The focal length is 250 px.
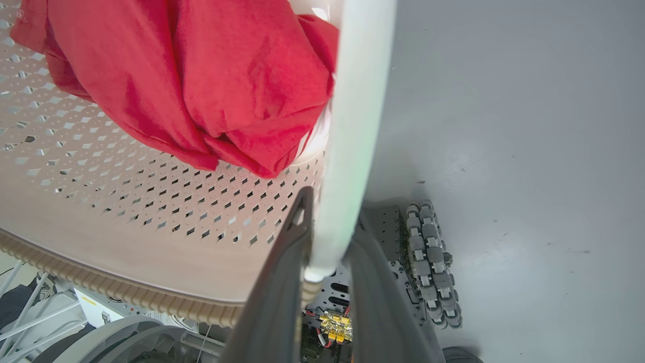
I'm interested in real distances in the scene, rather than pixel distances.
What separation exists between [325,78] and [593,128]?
39.7cm

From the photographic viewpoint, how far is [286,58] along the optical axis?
18.2cm

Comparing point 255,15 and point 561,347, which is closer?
point 255,15

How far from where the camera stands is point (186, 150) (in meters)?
0.202

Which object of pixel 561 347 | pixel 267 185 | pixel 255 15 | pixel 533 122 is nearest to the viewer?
pixel 255 15

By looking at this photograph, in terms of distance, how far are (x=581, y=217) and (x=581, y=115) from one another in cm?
17.2

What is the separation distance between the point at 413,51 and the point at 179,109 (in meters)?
0.310

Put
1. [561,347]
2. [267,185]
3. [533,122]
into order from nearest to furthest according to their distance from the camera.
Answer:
[267,185] < [533,122] < [561,347]

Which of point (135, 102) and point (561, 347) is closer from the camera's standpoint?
point (135, 102)

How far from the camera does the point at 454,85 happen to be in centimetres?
35.0

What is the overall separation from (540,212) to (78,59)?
598 millimetres

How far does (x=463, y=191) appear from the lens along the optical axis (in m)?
0.416

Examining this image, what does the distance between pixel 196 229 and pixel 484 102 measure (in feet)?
1.287

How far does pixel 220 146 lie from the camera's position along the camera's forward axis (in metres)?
0.201

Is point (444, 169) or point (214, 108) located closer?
point (214, 108)

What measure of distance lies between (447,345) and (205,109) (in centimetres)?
75.0

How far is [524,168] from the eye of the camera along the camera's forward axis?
37.3cm

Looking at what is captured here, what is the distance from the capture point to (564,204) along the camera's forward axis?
380 mm

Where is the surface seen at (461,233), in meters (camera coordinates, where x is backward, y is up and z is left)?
(-0.453, -0.099, -0.258)

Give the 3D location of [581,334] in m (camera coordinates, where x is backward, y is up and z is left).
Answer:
(-0.484, -0.326, -0.546)

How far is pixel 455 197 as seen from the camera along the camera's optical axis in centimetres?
42.5

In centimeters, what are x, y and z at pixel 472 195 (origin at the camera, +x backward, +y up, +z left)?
(-41.5, -2.8, -25.4)

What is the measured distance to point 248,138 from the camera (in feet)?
0.671
